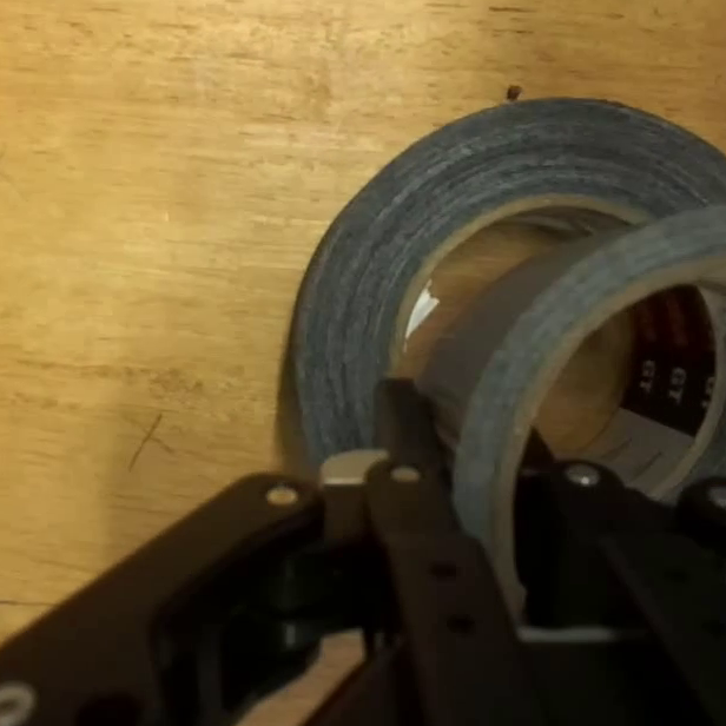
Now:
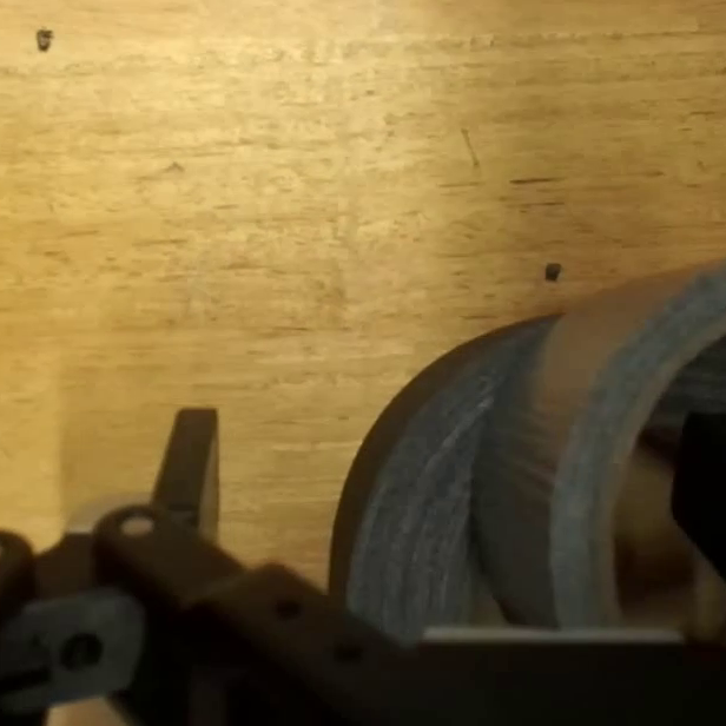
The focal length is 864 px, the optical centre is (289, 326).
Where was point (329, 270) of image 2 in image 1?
[318, 68]
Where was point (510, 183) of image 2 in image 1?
[488, 9]
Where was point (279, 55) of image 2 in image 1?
out of view
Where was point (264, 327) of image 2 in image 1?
[256, 112]
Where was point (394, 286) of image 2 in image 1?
[373, 90]
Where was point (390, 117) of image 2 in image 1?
out of view
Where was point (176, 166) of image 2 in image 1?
out of view
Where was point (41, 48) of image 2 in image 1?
out of view
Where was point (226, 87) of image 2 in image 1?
out of view
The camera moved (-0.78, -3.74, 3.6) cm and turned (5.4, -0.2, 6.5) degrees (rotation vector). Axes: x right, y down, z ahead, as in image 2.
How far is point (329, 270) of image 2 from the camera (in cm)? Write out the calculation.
In image 1: (318, 68)
Lens distortion: small
With the camera's turn undone = (318, 68) rotated by (-5.4, 0.2, -6.5) degrees = (296, 153)
Parallax in y = 153 - 270 = -117 px
Pixels from centre = 153 - 326 = -173 px
Depth = (focal length × move down - pixels from centre × move ahead) / parallax = (864 × (-3.74) - (-173) × 3.6) / (-117) = (-3231.36 - (-622.8)) / (-117) = -2608.56 / (-117) = 22.3 cm
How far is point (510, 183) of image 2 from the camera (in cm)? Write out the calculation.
In image 1: (488, 9)
Lens distortion: small
With the camera's turn undone = (488, 9) rotated by (-5.4, 0.2, -6.5) degrees = (454, 78)
Parallax in y = 78 - 183 = -105 px
Pixels from centre = 78 - 326 = -248 px
Depth = (focal length × move down - pixels from centre × move ahead) / parallax = (864 × (-3.74) - (-248) × 3.6) / (-105) = (-3231.36 - (-892.8)) / (-105) = -2338.56 / (-105) = 22.3 cm
